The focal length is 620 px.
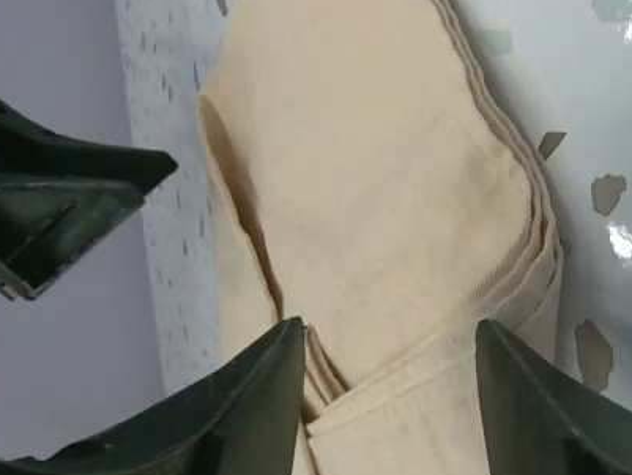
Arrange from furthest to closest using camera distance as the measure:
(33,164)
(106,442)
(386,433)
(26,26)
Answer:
(26,26) > (33,164) > (386,433) > (106,442)

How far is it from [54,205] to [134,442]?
288mm

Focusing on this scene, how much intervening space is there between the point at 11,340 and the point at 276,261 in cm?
61.6

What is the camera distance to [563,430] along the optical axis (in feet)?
0.249

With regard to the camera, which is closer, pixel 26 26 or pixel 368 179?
pixel 368 179

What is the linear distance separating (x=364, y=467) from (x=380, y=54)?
0.496 feet

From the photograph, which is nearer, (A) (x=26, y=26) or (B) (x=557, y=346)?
(B) (x=557, y=346)

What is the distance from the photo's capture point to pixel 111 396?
886 mm

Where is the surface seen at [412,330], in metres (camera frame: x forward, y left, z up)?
(0.208, -0.033, -0.032)

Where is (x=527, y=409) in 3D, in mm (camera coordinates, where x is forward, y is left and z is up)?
(89, -31, -26)

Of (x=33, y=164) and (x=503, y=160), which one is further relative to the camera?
(x=33, y=164)

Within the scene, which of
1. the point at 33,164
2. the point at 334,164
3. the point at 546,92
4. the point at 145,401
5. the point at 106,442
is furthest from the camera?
the point at 145,401

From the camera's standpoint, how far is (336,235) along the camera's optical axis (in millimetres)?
253

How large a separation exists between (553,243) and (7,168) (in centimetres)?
34.7

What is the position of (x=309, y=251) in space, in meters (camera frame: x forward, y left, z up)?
(0.279, 0.002, -0.006)

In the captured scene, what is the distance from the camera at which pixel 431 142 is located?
181 mm

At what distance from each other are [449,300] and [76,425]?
82.4 cm

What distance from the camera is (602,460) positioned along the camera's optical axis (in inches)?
2.39

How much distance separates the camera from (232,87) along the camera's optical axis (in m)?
0.345

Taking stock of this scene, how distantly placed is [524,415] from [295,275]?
8.35 inches

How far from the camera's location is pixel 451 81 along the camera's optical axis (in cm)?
17.0

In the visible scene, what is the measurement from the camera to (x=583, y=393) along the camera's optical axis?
90 millimetres

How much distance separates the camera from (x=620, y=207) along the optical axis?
130 mm
